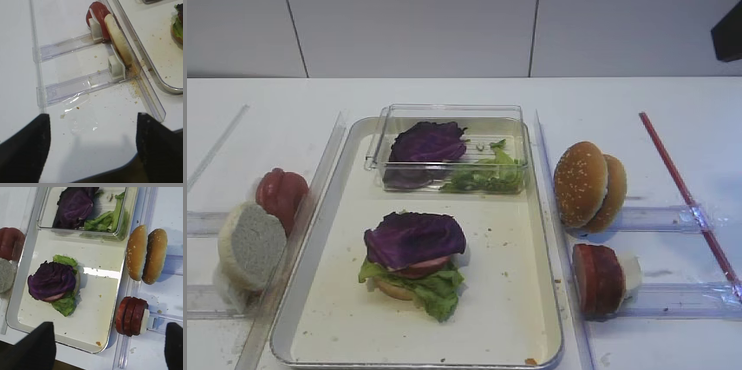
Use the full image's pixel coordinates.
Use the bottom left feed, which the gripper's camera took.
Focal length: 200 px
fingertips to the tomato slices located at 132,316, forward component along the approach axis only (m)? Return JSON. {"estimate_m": 0.182}
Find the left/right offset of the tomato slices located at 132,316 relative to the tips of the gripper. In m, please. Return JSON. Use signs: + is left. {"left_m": -0.036}
